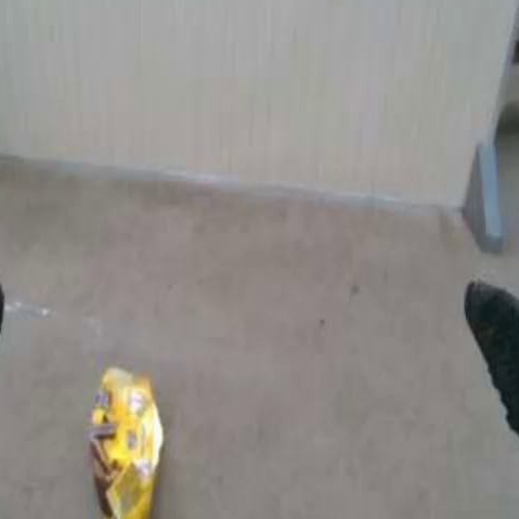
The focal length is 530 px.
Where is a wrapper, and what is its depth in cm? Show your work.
Pixel: (127, 462)
Endpoints: (95, 469), (158, 469)
Size in the image = 158 - 95 = 63 px
Real size: about 6.7 cm
Distance from the camera = focal length * real size / size in the image = 530 * 6.7 / 63 = 56.4 cm
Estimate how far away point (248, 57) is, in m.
1.01
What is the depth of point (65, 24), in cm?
106.6
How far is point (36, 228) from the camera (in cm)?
97.9
